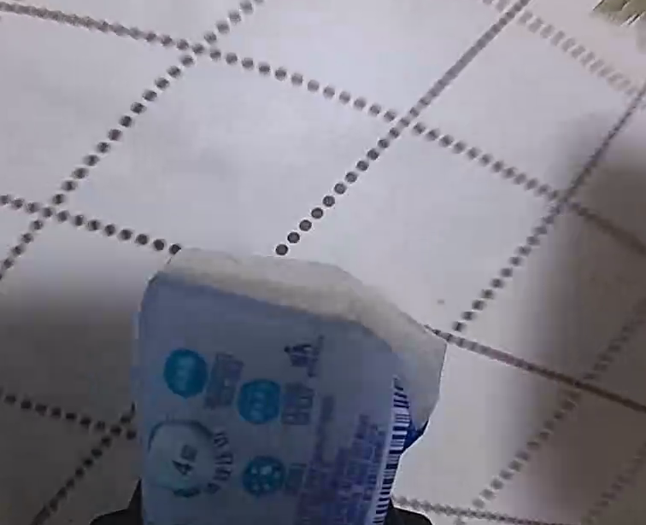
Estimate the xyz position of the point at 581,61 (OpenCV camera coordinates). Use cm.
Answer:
(8.1, -6.4, 14.0)

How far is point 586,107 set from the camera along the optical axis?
0.141 meters

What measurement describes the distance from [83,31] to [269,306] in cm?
8.9

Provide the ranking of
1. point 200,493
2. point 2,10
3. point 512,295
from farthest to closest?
1. point 512,295
2. point 2,10
3. point 200,493

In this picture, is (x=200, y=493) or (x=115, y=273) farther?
(x=115, y=273)

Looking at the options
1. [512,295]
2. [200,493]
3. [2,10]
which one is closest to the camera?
[200,493]

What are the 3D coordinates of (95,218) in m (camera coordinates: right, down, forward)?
(-0.053, -0.011, 0.114)

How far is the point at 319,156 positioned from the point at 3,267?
0.266 ft

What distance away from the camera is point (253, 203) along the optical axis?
0.122 m

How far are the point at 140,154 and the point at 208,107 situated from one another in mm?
19

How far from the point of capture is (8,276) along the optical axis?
0.110m

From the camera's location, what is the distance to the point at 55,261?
0.370 feet

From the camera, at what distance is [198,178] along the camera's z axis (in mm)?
119

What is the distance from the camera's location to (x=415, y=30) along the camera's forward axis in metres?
0.128

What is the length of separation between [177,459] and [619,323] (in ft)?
0.467

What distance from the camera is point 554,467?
0.488 feet

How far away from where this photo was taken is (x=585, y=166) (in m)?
0.142

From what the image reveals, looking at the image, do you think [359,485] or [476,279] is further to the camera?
[476,279]

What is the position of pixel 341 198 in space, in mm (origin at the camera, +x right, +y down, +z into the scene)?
(5, -16, 127)

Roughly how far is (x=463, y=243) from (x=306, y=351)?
0.075 m

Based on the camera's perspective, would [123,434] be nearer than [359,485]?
No

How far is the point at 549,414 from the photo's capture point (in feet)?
0.479

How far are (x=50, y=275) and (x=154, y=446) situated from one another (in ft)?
0.207
